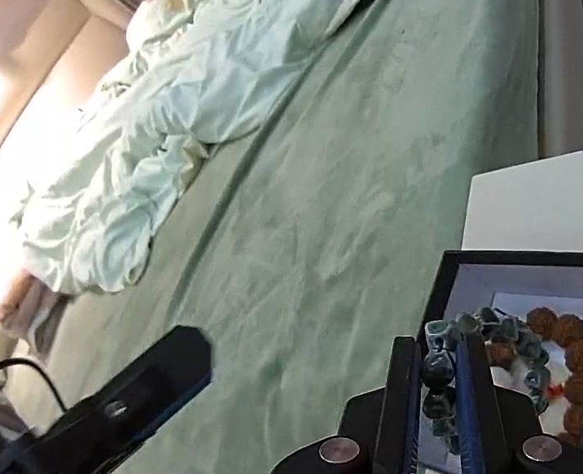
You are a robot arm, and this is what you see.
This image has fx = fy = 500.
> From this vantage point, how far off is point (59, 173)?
Roughly 1243 millimetres
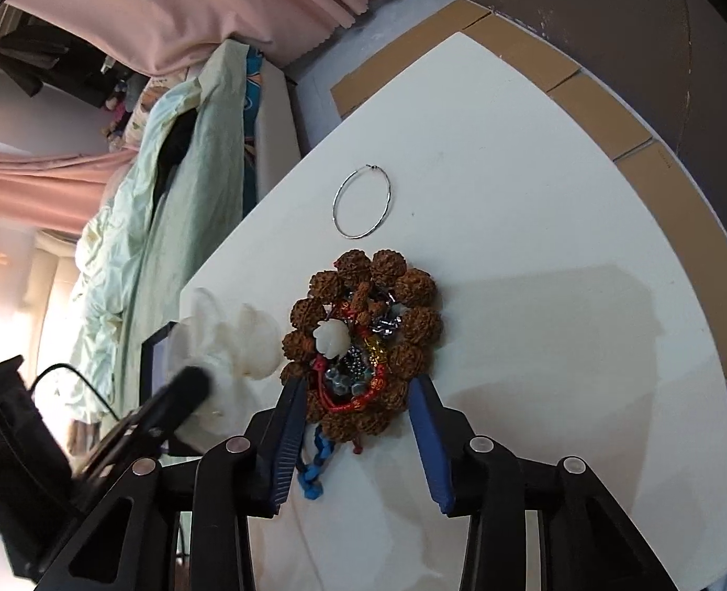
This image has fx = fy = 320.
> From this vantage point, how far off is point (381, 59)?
Roughly 958 millimetres
